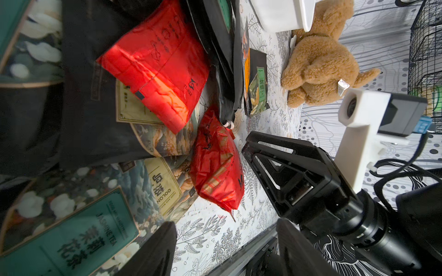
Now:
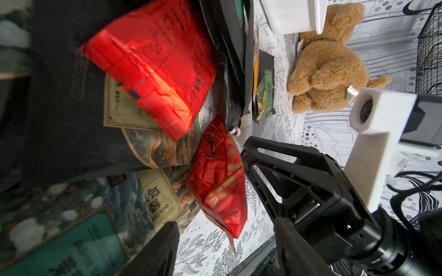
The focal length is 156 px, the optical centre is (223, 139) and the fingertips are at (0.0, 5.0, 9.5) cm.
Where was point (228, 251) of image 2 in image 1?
[227, 236]
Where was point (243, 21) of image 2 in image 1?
[231, 26]
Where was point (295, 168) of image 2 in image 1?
[292, 157]
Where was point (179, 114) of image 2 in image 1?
[177, 110]
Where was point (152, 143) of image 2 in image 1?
[155, 135]
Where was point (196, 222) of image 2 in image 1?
[196, 207]
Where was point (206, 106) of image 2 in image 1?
[201, 103]
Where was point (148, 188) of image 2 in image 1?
[153, 174]
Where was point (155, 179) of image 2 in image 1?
[159, 167]
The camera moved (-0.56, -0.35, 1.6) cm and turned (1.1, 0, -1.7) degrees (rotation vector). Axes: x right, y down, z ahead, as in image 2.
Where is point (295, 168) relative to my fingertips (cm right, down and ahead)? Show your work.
Match in image 1: (292, 157)
Lens distortion: small
With the camera's turn undone = (292, 157) rotated by (-1.1, 0, 1.7) degrees = (292, 162)
Shift in y = 162 - 168 = -6 px, too small to triangulate
Estimated depth ~ 13.4 cm
Right of the camera ~ 6.2 cm
Down from the camera ~ 2.3 cm
Offset = (right, down, depth) - fingertips = (6.2, 2.3, 13.4) - (0.0, 5.0, 9.5) = (6.2, -2.7, 3.9) cm
Is that point where the fingertips would close? no
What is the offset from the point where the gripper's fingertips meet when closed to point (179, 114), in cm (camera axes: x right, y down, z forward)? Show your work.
Match in image 1: (177, 110)
Lens distortion: small
With the camera's turn undone = (177, 110) rotated by (-1.1, 0, 1.7) degrees = (178, 112)
Shift in y = 112 - 114 = -2 px, too small to triangulate
Estimated depth ~ 8.4 cm
Right of the camera ~ -2.4 cm
Down from the camera ~ -1.2 cm
Offset = (right, down, depth) - fingertips = (-2.4, -1.2, 8.4) - (0.0, 5.0, 9.5) = (-2.4, -6.2, -1.1) cm
Is that point where the fingertips would close? no
